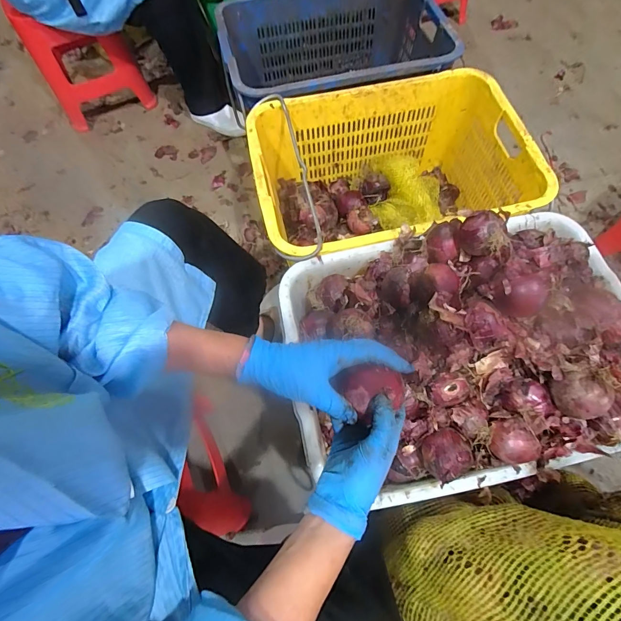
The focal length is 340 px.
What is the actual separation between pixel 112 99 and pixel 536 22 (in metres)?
1.657

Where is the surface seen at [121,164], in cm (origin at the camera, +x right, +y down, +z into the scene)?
(-62.5, -48.1, 119.4)

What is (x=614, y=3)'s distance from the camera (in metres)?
1.407

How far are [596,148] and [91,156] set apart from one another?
5.522ft

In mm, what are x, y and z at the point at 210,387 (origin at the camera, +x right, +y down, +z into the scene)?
(-240, 190, 837)

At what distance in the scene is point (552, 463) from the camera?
48.5 centimetres

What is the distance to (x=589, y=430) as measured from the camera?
48.4cm

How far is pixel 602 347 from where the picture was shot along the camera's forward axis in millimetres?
575

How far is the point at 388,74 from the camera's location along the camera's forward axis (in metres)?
0.867

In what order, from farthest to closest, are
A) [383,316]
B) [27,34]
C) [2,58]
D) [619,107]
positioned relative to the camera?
1. [2,58]
2. [619,107]
3. [27,34]
4. [383,316]

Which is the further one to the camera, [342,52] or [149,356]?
[342,52]

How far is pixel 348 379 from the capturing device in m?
0.372

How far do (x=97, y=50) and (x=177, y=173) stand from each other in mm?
642

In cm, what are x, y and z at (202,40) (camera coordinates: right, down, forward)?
(-31.6, -79.6, 106.8)

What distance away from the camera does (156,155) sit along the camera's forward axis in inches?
46.42

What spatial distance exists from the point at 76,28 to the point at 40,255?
1.051 m

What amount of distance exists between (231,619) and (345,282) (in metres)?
0.505

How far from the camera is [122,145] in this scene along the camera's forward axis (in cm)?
122.5

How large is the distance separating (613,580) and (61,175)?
62.55 inches

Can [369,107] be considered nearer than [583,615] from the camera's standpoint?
No

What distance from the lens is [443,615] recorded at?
1.256ft

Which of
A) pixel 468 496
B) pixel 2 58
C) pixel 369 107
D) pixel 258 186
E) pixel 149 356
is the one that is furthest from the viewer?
pixel 2 58

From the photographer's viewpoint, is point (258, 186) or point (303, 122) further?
point (303, 122)
